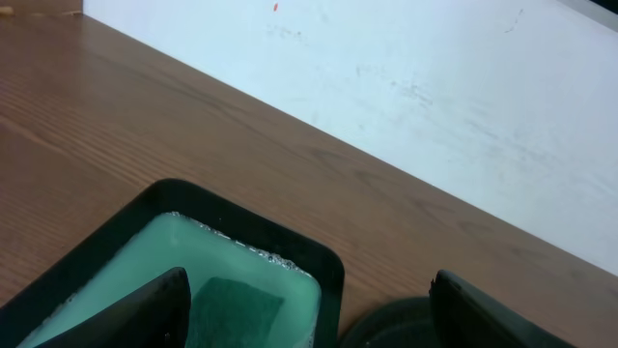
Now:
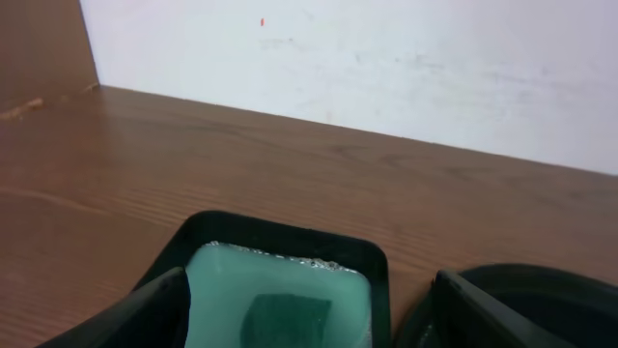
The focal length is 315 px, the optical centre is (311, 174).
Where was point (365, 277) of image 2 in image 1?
[318, 283]
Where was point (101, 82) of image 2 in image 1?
[85, 12]
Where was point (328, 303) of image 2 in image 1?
[281, 300]
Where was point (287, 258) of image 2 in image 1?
[246, 247]
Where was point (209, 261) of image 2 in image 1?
[165, 230]
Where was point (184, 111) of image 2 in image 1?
[170, 70]
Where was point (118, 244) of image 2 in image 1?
[69, 189]
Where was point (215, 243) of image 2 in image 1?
[176, 214]
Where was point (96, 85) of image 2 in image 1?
[78, 13]
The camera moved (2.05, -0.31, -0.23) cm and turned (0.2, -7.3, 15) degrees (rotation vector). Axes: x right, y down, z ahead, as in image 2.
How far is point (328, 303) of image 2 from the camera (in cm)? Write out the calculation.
In image 1: (281, 300)
Lens distortion: small
With the camera's turn undone = (281, 300) rotated by (-0.2, 7.3, -15) degrees = (355, 300)
Shift in x = 355 − 328 = 27 px
Pixels from centre = 355 − 311 = 44 px
Depth = (focal length × move right − pixels from centre × move ahead) / shift = (315 × 2.05 − 44 × (-0.23)) / 27 = (645.75 − (-10.12)) / 27 = 655.87 / 27 = 24.3 cm
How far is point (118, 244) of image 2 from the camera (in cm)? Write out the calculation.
In image 1: (69, 189)
Lens distortion: small
With the camera's turn undone = (69, 189) rotated by (-0.2, 7.3, -15) degrees = (138, 241)
Shift in x = 138 − 118 = 20 px
Pixels from centre = 138 − 311 = -173 px
Depth = (focal length × move right − pixels from centre × move ahead) / shift = (315 × 2.05 − (-173) × (-0.23)) / 20 = (645.75 − 39.79) / 20 = 605.96 / 20 = 30.3 cm
